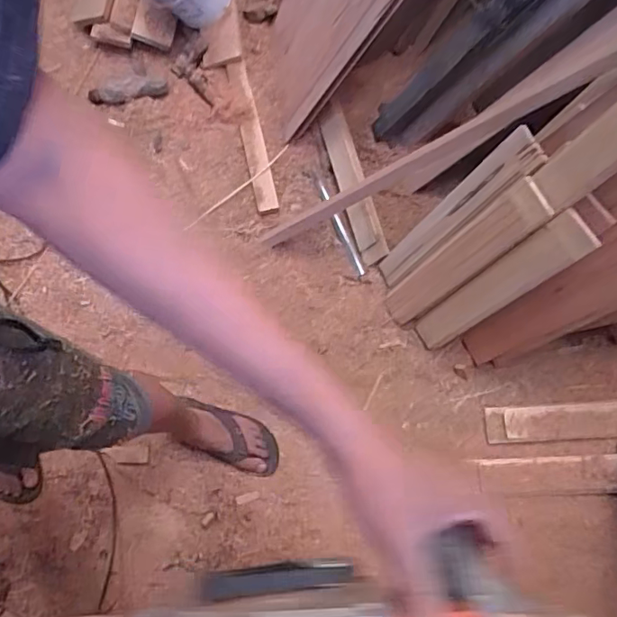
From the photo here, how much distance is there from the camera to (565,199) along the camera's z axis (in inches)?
35.66

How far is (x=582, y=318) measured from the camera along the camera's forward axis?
3.487 ft

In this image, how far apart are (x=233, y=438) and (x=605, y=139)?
2.959 ft

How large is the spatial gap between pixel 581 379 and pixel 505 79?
72.4 centimetres

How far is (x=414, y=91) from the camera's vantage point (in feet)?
4.50

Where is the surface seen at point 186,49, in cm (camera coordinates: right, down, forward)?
(-36.1, -76.5, 157.0)

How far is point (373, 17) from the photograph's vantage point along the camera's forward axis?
119.9 cm

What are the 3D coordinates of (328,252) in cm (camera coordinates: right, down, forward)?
(5.0, -14.2, 138.3)

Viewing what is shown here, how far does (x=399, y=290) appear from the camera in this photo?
1.27 metres

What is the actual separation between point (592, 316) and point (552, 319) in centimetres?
6.8

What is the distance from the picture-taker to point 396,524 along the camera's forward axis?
0.32 metres

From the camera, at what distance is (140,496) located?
126.8 cm

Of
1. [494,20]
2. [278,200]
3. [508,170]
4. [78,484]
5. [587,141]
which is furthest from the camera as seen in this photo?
[278,200]

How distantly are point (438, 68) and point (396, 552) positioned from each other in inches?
48.75

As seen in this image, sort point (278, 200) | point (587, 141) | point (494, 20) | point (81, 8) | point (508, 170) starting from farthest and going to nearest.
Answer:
1. point (81, 8)
2. point (278, 200)
3. point (494, 20)
4. point (508, 170)
5. point (587, 141)

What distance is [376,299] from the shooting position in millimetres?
1324

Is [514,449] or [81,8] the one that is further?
[81,8]

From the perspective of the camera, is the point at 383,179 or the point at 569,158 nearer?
the point at 569,158

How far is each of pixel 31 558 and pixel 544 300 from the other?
1231 millimetres

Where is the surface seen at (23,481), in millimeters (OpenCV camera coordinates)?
(-637, 387, 1207)

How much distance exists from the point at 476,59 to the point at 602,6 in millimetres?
251

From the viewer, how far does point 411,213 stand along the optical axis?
4.723 feet

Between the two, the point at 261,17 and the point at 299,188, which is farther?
the point at 261,17
